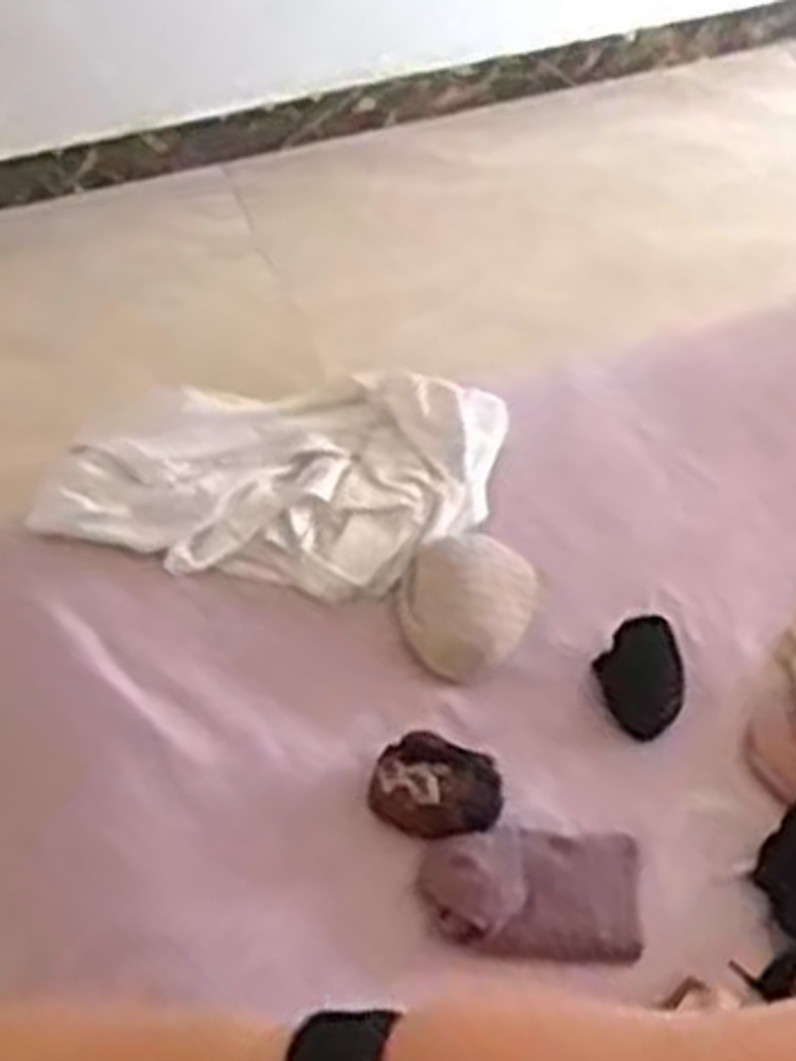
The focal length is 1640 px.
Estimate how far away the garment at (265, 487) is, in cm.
113.9
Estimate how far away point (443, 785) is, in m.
0.970
